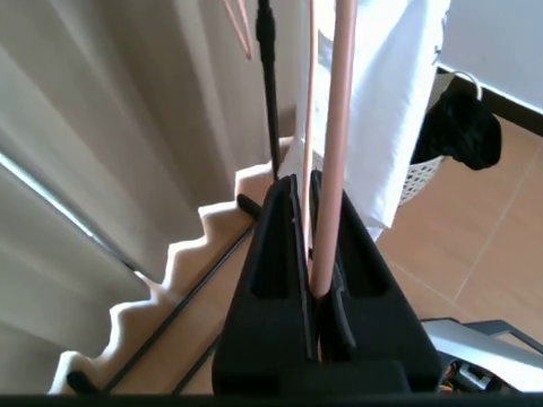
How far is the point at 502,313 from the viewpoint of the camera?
109.4 centimetres

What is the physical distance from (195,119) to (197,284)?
55.1 cm

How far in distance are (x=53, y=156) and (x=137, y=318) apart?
2.223ft

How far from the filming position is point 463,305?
44.07 inches

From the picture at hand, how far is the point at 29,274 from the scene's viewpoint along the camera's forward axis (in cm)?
76.3

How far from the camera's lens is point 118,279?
1.006 metres

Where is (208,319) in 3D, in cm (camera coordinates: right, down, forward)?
(-19.4, 35.6, 113.3)

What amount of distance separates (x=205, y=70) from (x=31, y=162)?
0.402 metres

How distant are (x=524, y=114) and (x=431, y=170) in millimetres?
643

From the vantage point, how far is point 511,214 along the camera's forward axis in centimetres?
125.7

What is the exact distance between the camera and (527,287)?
1126 millimetres

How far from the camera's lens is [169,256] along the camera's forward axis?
3.933 feet

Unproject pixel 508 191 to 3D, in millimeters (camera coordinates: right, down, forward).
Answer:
(850, -43, 1303)

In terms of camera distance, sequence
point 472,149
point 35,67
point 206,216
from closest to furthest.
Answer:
point 35,67 < point 472,149 < point 206,216

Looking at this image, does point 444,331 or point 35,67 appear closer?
point 35,67

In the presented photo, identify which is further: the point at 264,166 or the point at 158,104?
the point at 264,166

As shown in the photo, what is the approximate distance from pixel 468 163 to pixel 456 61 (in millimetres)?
639

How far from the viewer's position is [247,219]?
129.5 centimetres

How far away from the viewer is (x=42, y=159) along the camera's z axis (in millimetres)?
608

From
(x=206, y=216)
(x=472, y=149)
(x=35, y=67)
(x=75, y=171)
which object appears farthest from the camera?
(x=206, y=216)

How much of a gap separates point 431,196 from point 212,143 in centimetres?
81.6

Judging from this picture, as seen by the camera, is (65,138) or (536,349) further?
(536,349)

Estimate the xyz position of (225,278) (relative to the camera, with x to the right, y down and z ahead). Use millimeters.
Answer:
(-149, 243, 1195)
